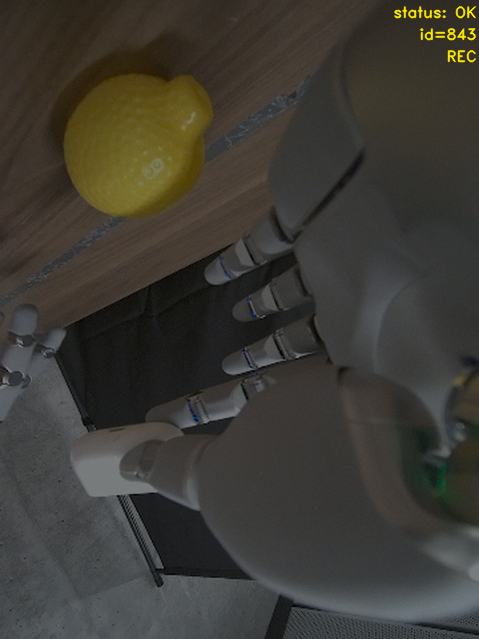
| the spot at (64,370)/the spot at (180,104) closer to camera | spot at (180,104) |
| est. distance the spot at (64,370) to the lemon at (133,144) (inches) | 32.7 |
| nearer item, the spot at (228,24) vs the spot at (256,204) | spot at (228,24) |
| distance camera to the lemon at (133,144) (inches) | 6.0 |
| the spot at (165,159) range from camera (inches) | 6.2 |
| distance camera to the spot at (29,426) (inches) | 30.4 |
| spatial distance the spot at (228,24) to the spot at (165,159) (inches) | 2.6 |
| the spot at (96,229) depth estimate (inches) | 12.3 |
